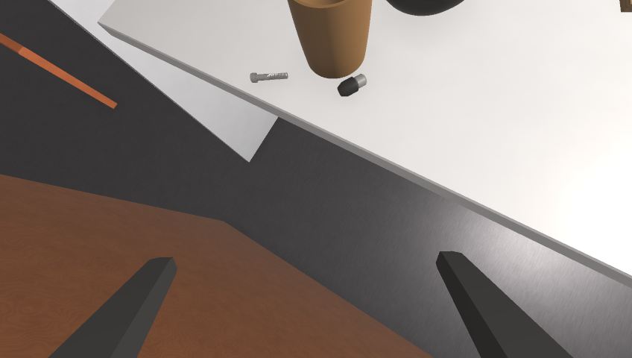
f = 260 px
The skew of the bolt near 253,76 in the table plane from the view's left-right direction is 2 degrees.
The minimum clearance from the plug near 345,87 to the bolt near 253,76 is 3 inches.
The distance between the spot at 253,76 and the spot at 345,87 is 5 inches.
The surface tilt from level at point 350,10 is 90 degrees.
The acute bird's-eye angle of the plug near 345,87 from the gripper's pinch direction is 26 degrees.
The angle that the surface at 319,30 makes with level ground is 89 degrees.
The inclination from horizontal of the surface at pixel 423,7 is 70 degrees.
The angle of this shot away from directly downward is 17 degrees.
